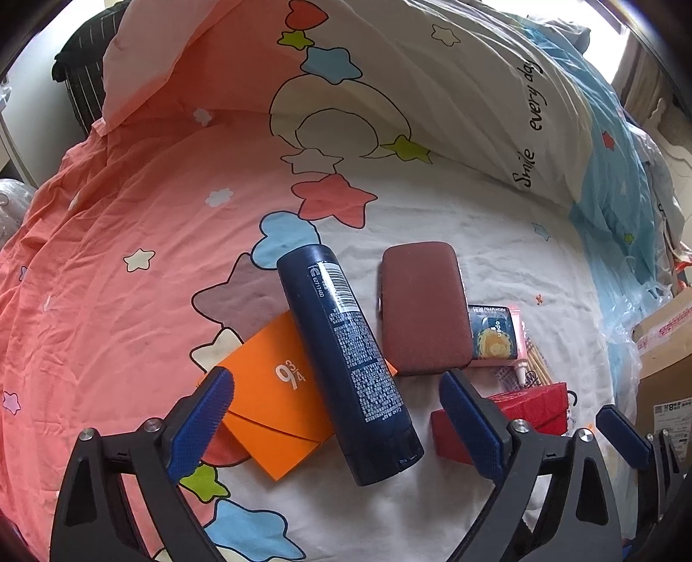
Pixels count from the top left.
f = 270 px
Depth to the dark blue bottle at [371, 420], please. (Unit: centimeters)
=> 11.4 centimeters.
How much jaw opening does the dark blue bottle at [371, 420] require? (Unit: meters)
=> 0.035 meters.
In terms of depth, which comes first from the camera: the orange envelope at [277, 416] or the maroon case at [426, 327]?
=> The orange envelope.
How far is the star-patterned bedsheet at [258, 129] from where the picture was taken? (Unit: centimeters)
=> 29.4 centimeters.
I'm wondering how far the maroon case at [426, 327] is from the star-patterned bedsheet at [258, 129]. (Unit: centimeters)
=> 31.7 centimeters.
